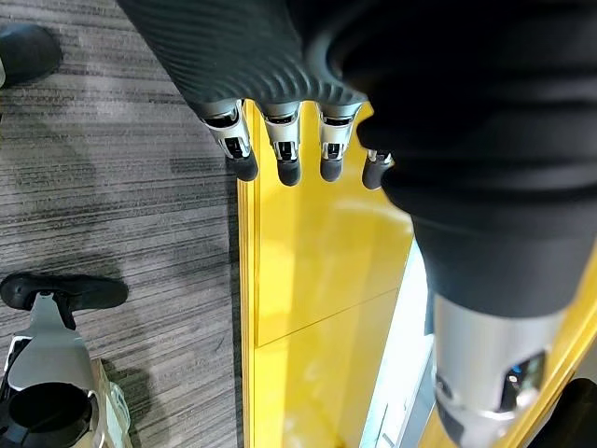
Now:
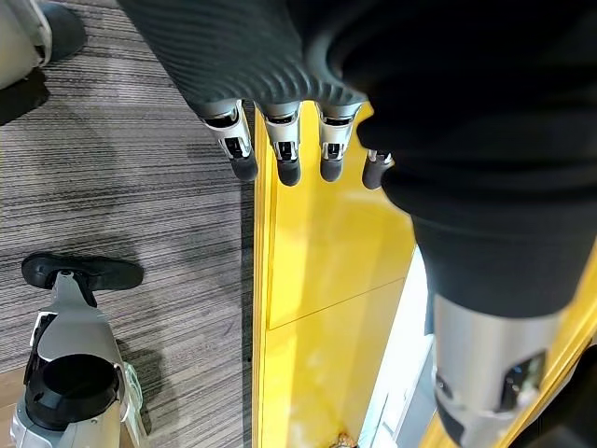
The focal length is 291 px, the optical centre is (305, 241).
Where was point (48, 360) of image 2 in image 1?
[19, 389]
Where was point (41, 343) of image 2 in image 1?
[12, 371]
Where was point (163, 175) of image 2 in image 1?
[146, 191]
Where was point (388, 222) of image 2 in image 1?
[377, 233]
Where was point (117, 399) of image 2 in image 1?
[89, 429]
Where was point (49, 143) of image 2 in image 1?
[26, 162]
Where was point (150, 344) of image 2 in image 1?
[137, 363]
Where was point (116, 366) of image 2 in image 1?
[90, 393]
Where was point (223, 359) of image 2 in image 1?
[214, 376]
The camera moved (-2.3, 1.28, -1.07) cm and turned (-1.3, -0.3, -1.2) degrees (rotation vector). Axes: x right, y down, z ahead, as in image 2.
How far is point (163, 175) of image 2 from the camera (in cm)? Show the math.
Same point in image 1: (146, 191)
Lens distortion: small
Corrected for the turn = (146, 191) rotated by (1.3, 0.3, 1.2) degrees = (148, 181)
Parallax in x = 148 - 163 = -15 px
Pixels from centre = 148 - 305 = -157 px
Depth = (focal length * move right - pixels from centre * move ahead) / parallax = (291 * (-2.3) - (-157) * (-1.07)) / (-15) = (-669.3 - 167.99) / (-15) = -837.29 / (-15) = 55.8 cm
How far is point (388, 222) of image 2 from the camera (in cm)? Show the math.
Same point in image 1: (377, 233)
Lens distortion: small
Corrected for the turn = (377, 233) rotated by (1.3, 0.3, 1.2) degrees = (379, 228)
Parallax in x = 379 - 388 = -9 px, too small to triangulate
Estimated depth ~ 67.0 cm
